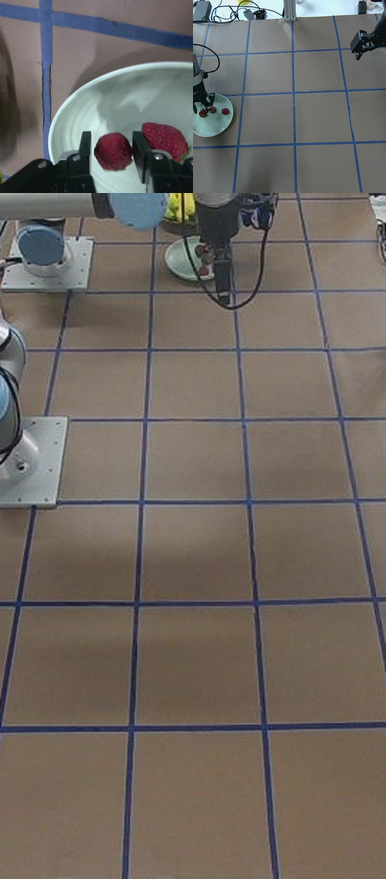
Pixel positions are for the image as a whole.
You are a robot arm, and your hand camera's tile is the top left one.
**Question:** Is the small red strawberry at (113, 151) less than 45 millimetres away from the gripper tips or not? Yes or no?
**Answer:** yes

